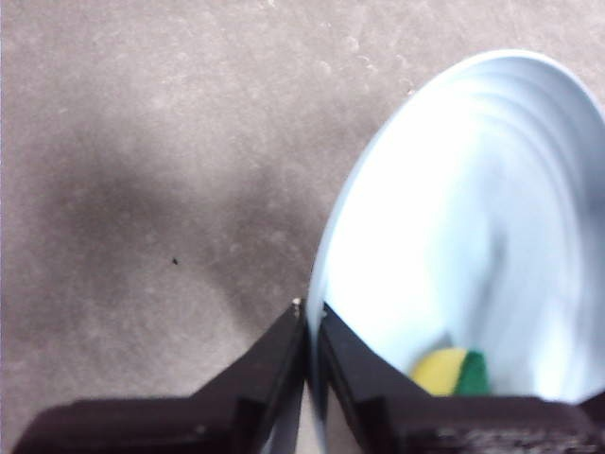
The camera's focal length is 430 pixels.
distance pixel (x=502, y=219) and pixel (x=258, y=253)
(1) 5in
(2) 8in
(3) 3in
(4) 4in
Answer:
(1) 5in
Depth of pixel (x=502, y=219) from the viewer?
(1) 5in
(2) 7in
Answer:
(2) 7in
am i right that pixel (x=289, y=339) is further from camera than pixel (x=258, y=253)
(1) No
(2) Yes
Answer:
(1) No
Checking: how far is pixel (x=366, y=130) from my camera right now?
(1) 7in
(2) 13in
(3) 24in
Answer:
(2) 13in
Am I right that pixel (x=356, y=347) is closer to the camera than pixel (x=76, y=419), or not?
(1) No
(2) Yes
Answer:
(1) No
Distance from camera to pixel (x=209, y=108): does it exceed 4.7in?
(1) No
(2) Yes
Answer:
(2) Yes
